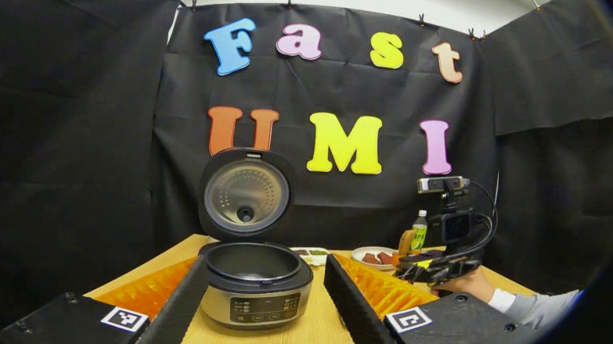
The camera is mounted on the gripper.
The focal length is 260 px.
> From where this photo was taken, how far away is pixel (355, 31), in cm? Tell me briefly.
112.1 centimetres, roughly.
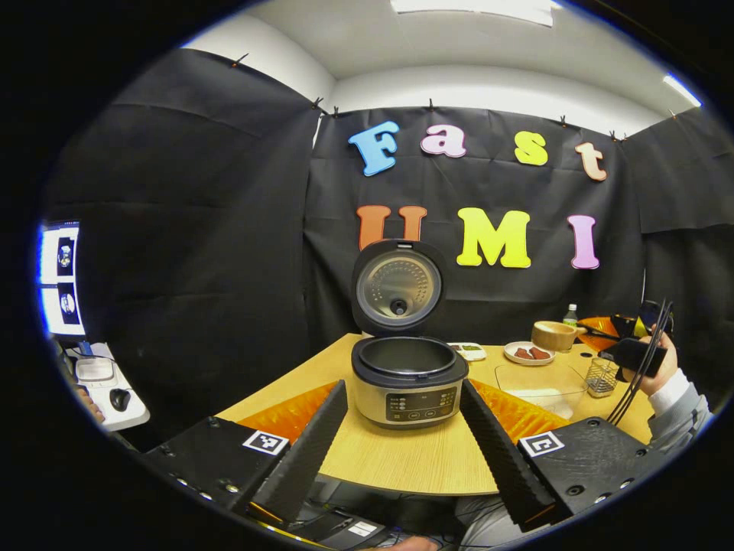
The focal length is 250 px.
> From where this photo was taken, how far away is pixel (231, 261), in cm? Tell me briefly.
86.8 centimetres, roughly.
